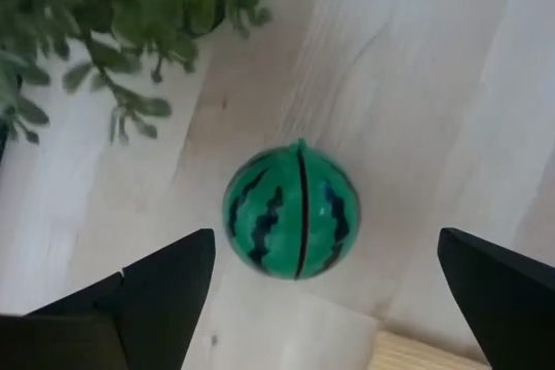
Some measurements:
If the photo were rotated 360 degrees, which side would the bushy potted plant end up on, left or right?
left

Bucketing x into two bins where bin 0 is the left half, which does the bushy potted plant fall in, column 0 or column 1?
column 0

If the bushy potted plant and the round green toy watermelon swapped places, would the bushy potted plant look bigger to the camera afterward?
no

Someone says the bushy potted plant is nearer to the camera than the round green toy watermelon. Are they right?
yes

